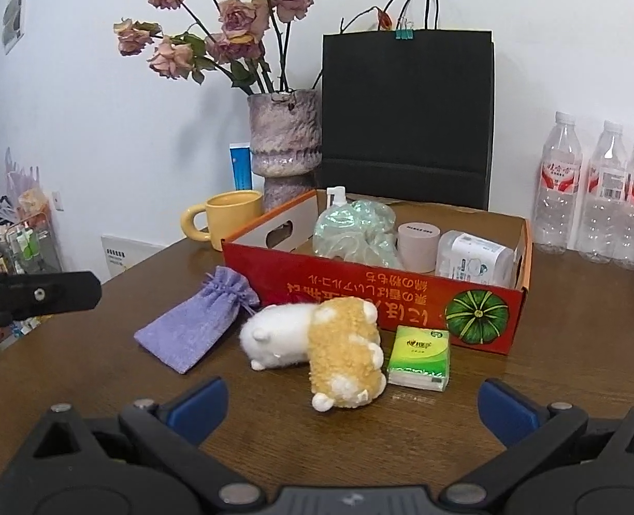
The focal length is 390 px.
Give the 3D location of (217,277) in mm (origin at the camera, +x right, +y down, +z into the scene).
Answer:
(-111, 21, 420)

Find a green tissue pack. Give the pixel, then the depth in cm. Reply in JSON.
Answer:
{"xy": [418, 356], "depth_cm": 30.5}

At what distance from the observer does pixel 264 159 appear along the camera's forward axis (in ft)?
2.098

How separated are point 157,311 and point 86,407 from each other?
171 millimetres

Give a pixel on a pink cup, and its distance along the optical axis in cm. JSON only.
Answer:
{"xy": [418, 247], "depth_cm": 46.8}

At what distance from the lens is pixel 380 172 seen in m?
0.552

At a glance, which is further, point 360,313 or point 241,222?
point 241,222

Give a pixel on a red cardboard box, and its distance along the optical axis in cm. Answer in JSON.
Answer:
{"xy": [375, 287], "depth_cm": 35.8}

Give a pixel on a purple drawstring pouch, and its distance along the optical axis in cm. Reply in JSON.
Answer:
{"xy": [198, 320], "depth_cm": 38.3}

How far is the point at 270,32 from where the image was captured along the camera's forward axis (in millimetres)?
645

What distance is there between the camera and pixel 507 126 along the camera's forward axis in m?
0.537

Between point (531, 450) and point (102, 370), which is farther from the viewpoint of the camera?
point (102, 370)

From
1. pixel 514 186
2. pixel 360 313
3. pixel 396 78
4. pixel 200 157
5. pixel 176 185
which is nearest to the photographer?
pixel 360 313

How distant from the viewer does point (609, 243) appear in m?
0.480

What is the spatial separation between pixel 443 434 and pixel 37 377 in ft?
1.370

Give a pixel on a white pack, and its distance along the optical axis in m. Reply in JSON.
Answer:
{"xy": [473, 257], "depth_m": 0.395}

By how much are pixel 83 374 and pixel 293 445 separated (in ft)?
0.809

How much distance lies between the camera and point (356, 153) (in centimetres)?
56.0

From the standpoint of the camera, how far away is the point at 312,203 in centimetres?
60.4

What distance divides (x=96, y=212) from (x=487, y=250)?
1.318 m

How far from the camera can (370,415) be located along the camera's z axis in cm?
27.5

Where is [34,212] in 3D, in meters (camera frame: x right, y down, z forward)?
(-1.287, -0.229, 1.394)
